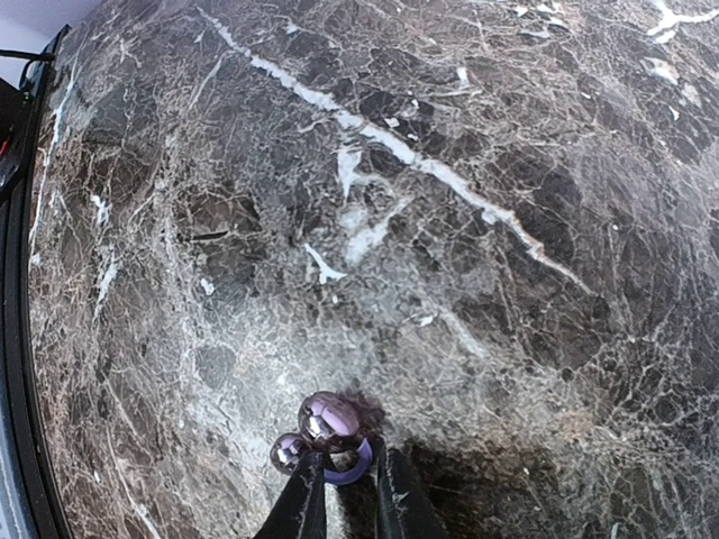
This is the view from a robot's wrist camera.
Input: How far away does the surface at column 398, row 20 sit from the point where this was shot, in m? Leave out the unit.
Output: 0.144
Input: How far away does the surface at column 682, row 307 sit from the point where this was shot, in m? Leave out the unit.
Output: 0.081
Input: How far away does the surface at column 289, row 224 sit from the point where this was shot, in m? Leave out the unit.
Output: 0.130
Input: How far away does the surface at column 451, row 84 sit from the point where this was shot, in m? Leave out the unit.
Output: 0.126
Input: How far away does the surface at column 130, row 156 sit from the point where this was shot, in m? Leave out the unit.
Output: 0.178
